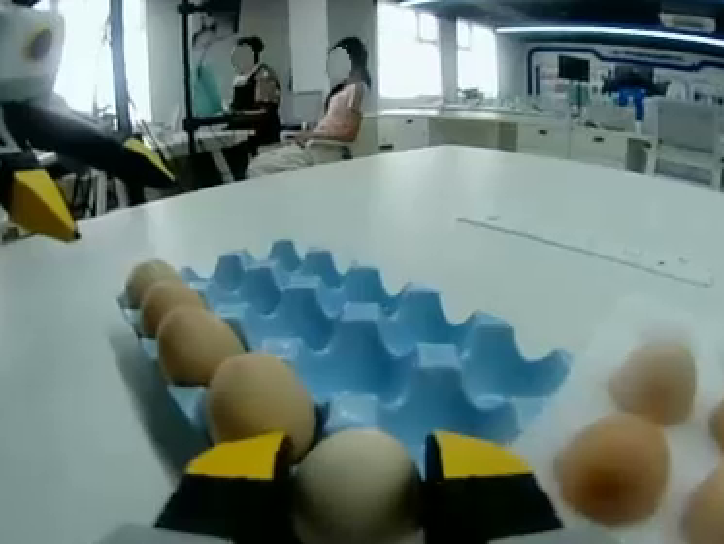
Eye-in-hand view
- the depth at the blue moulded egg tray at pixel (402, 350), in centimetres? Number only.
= 18.8
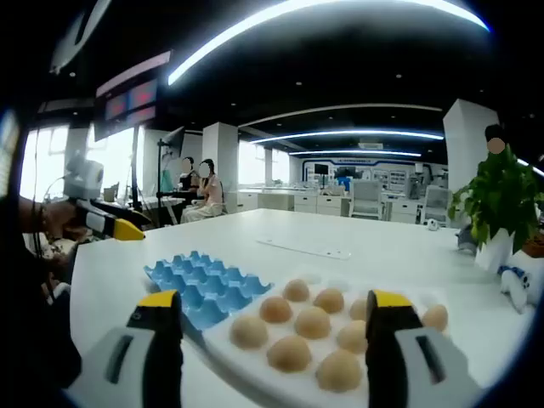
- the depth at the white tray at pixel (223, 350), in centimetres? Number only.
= 13.6
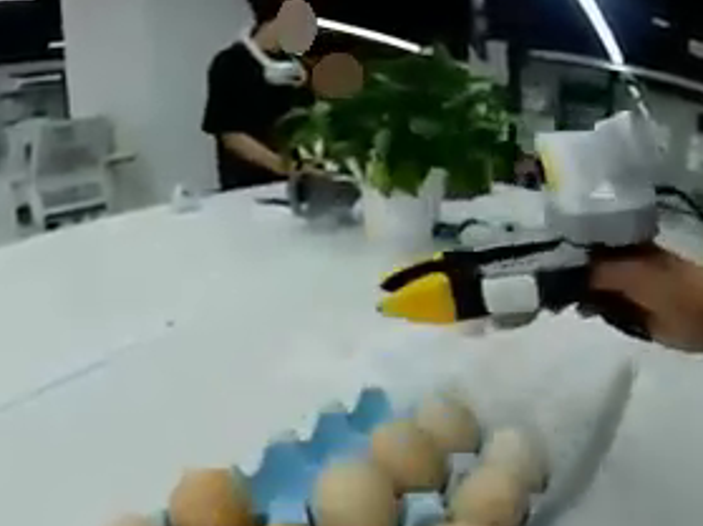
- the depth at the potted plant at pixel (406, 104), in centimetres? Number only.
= 81.7
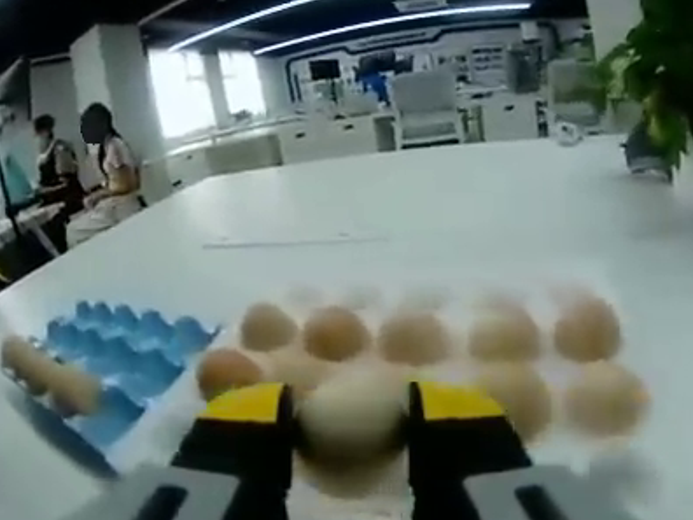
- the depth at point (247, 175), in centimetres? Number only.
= 104.9
